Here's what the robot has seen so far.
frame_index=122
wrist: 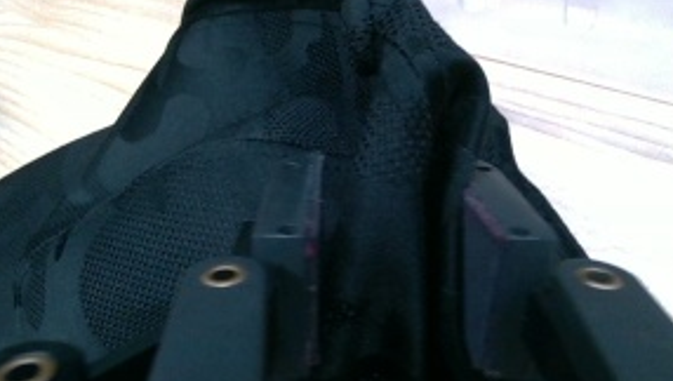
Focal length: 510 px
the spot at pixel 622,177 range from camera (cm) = 17
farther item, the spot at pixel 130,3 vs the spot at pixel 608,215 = spot at pixel 130,3
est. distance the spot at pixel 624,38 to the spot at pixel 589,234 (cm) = 7
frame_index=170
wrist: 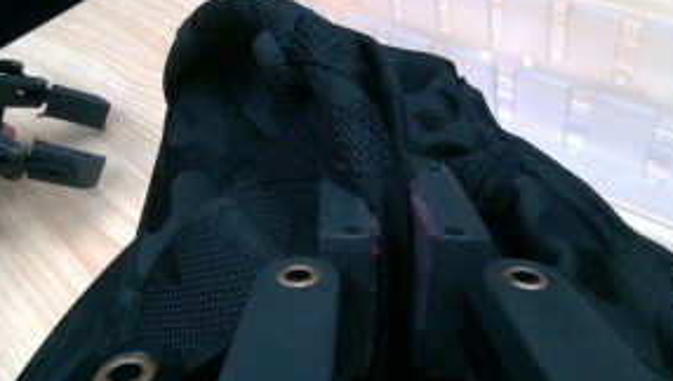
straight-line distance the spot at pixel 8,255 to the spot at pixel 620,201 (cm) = 35
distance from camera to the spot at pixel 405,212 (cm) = 9
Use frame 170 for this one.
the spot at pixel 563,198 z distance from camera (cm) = 11
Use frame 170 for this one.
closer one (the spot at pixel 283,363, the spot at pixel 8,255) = spot at pixel 283,363
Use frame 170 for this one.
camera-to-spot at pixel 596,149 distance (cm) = 25
